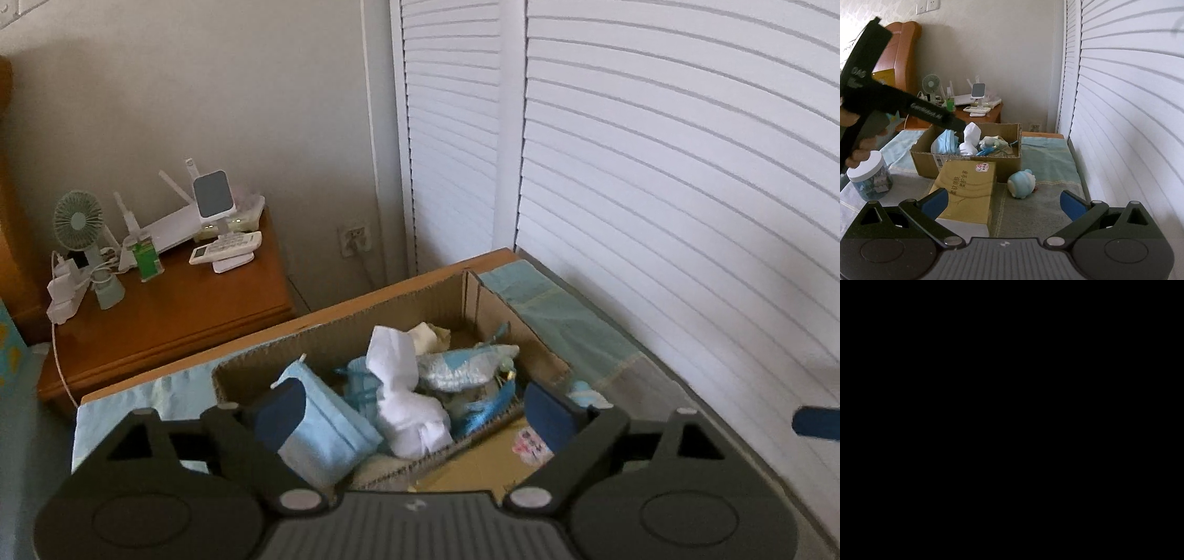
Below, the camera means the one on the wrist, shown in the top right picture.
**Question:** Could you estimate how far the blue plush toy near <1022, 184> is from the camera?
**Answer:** Around 285 mm.

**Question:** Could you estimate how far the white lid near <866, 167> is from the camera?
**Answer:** Around 255 mm.

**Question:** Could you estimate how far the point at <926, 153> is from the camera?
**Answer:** Around 308 mm.

